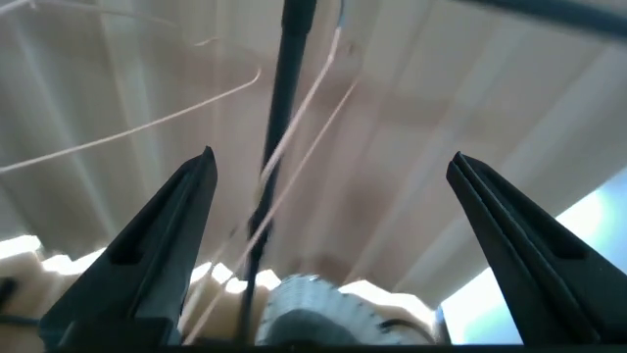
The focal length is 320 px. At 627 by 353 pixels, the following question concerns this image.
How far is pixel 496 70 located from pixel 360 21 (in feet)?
1.008

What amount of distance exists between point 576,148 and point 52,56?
42.24 inches

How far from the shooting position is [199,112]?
2.226 feet

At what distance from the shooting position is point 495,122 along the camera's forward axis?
0.715 metres

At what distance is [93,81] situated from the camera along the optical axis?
596 mm

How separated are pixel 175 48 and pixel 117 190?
0.448 meters

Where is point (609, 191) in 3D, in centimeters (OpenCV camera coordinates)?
(67.5, 3.2, 70.8)

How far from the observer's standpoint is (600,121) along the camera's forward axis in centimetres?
66.2

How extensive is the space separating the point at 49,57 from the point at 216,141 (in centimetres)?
33.1

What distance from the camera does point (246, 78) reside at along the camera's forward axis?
2.075 ft

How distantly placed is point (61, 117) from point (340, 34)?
1.954 ft

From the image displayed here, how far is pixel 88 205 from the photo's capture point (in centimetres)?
88.2

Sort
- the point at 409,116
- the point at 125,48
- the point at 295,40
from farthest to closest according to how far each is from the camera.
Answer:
the point at 409,116
the point at 125,48
the point at 295,40

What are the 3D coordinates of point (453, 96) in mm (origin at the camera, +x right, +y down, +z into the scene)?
(324, -183, 722)

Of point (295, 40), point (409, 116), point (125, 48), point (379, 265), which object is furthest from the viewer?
point (379, 265)

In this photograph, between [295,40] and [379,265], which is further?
[379,265]

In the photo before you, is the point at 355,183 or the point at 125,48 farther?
the point at 355,183

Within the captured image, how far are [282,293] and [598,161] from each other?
786mm

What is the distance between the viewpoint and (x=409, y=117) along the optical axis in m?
0.768

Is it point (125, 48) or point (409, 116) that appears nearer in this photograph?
point (125, 48)

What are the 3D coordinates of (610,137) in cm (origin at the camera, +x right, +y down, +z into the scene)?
(63.6, -8.4, 66.5)

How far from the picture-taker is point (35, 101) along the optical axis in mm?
628

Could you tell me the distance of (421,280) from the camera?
3.617 ft
